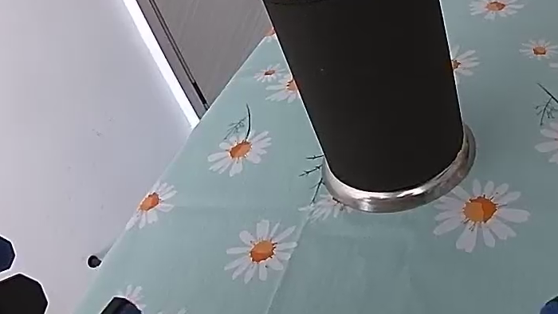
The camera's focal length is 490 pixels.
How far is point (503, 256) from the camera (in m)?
0.283
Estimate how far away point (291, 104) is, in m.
0.482
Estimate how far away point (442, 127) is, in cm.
32.0
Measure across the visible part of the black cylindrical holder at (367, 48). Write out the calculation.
Real span: about 9.8 cm
Edges: (298, 90), (450, 55)
Span in pixels = sqrt((450 - 298)^2 + (90 - 55)^2) = 156 px
